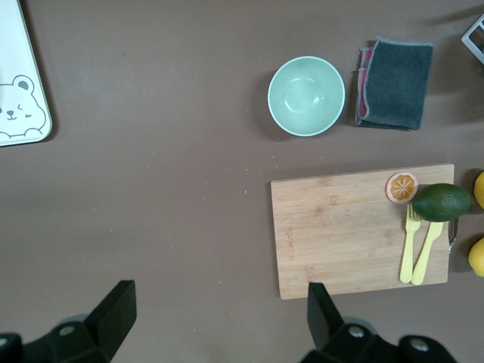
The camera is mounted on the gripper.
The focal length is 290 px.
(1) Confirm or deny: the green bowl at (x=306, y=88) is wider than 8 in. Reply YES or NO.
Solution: NO.
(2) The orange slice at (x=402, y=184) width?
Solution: 2 in.
